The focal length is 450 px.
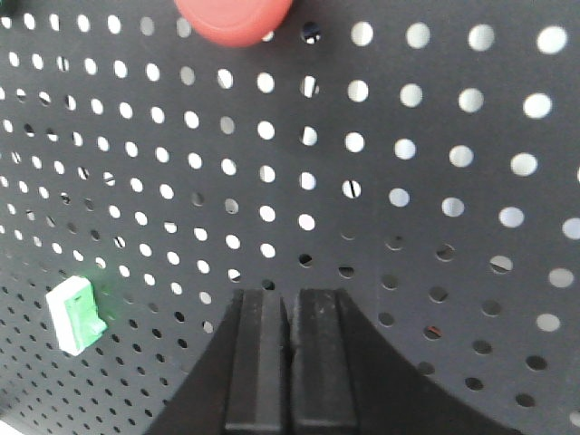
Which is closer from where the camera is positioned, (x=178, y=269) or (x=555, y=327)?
(x=555, y=327)

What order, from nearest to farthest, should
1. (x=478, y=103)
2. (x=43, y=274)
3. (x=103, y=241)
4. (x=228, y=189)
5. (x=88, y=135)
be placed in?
(x=478, y=103) → (x=228, y=189) → (x=88, y=135) → (x=103, y=241) → (x=43, y=274)

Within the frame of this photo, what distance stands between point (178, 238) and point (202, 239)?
0.014 m

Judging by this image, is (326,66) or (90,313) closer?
(326,66)

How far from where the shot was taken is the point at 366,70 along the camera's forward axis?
0.146m

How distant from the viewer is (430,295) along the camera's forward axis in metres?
0.161

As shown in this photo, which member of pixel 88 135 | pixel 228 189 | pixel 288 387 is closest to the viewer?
pixel 288 387

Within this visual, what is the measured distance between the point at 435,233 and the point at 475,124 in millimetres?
38

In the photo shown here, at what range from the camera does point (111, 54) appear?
0.186 metres

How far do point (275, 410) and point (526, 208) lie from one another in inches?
4.15

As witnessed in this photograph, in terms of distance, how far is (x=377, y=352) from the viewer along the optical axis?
0.265 feet

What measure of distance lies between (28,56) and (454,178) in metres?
0.194

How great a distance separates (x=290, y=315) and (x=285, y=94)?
0.088m

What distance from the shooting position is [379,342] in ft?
0.281

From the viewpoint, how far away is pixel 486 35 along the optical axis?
0.128m

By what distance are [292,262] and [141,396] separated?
0.151 meters

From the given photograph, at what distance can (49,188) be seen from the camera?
233 millimetres

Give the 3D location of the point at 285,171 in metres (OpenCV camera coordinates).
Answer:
(-0.001, -0.012, 0.170)

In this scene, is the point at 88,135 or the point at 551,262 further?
the point at 88,135

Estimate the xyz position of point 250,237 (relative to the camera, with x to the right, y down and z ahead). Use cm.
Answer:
(-1.6, 1.5, 18.7)

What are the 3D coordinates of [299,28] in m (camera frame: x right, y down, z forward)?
(0.003, -0.058, 0.150)

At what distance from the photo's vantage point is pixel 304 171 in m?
0.167

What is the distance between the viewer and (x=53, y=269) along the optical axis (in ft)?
0.845
